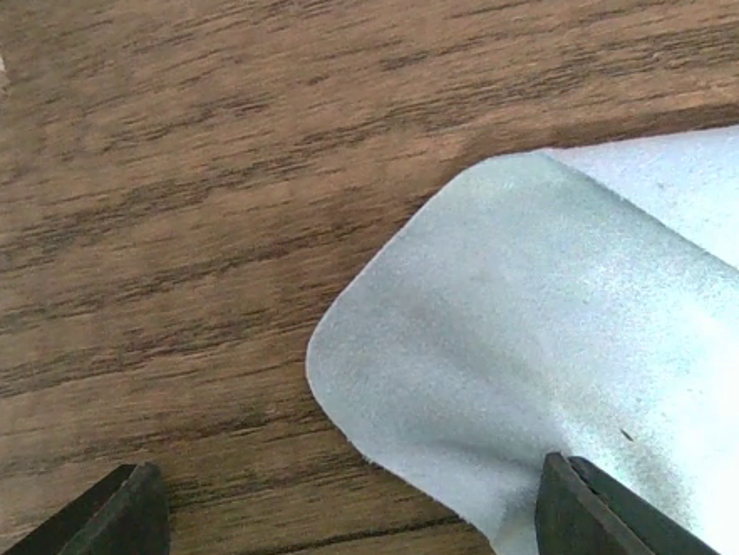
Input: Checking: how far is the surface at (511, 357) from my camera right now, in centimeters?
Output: 9.4cm.
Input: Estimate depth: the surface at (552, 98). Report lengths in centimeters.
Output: 9.4cm.
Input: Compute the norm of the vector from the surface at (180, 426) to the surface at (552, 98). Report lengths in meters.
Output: 0.072m.
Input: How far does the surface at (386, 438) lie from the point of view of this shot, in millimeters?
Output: 97mm.
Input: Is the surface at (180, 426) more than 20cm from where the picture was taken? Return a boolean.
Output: False
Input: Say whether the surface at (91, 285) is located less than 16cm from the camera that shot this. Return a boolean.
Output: True
